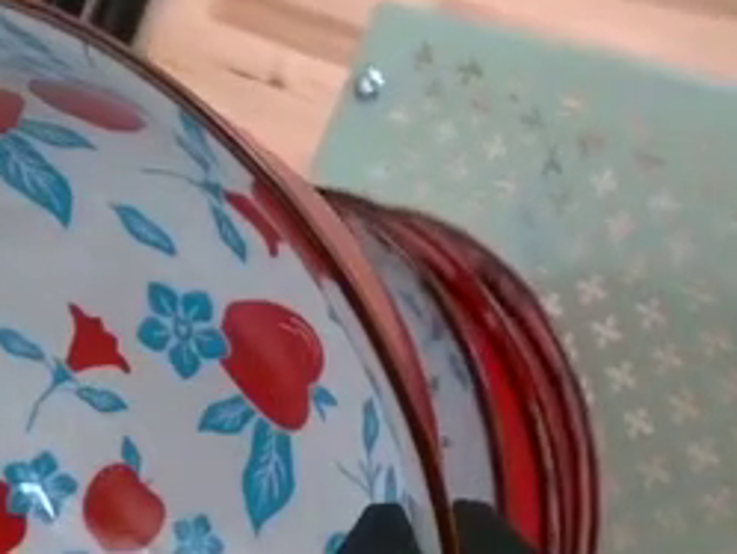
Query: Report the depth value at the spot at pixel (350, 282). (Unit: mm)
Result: 92 millimeters.
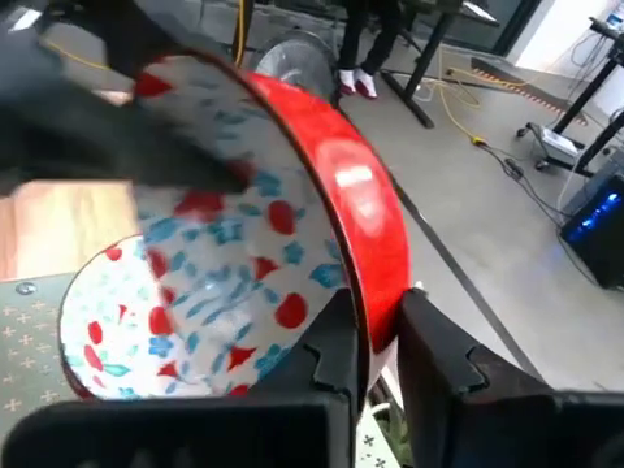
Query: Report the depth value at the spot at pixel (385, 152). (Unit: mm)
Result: 2450 millimeters.
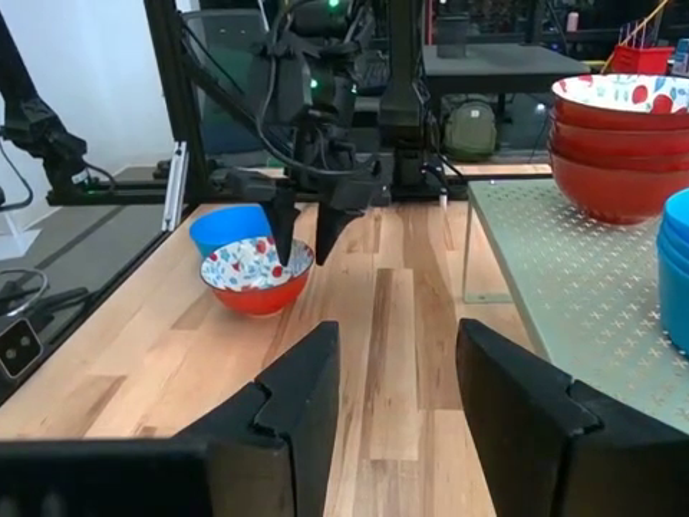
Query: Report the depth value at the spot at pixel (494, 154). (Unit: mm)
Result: 3584 millimeters.
